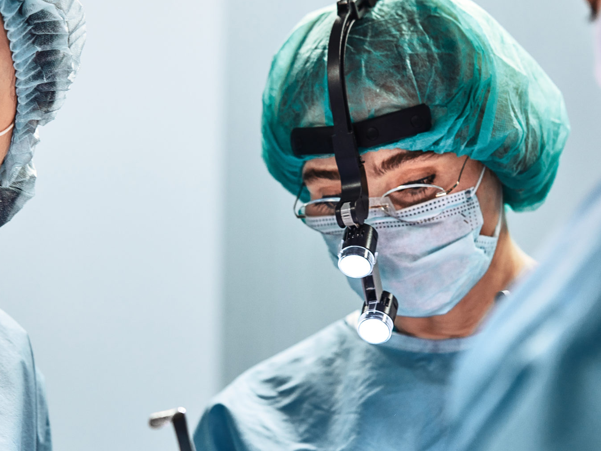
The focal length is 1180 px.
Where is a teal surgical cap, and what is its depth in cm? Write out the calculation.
Location: (431, 75)
Endpoints: (273, 63), (567, 115)
Size in pixels = sqrt((567 - 273)^2 + (115 - 63)^2) = 299 px
Real size ≈ 24.4 cm
Depth = focal length * real size / size in pixels = 1180 * 24.4 / 299 = 96.3 cm
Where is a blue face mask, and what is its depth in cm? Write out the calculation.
Location: (427, 250)
Endpoints: (333, 256), (496, 247)
Size in pixels = sqrt((496 - 333)^2 + (256 - 247)^2) = 163 px
Real size ≈ 13.3 cm
Depth = focal length * real size / size in pixels = 1180 * 13.3 / 163 = 96.3 cm
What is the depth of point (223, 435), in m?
1.007
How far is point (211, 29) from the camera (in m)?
1.280
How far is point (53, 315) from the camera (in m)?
1.192
